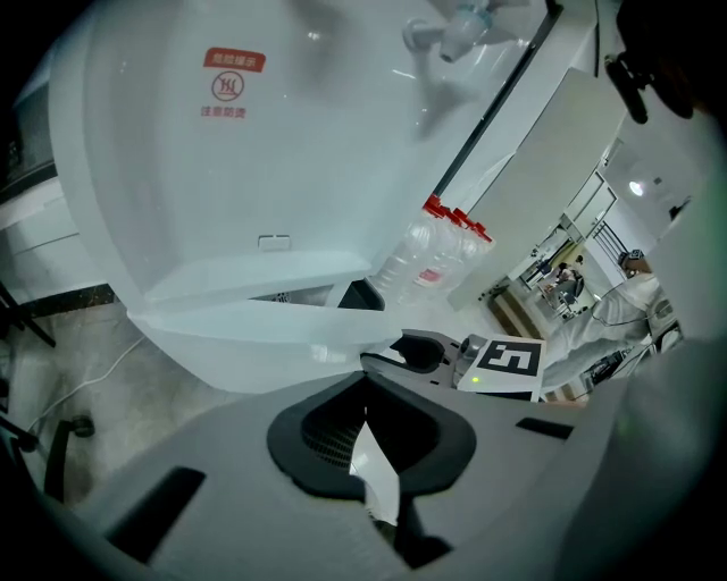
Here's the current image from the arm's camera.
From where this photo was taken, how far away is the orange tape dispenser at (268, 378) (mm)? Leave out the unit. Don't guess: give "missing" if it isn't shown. missing
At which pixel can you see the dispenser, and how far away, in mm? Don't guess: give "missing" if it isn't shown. (285, 149), 97 mm
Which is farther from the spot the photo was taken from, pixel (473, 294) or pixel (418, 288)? pixel (473, 294)
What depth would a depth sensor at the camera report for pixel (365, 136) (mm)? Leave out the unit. 115
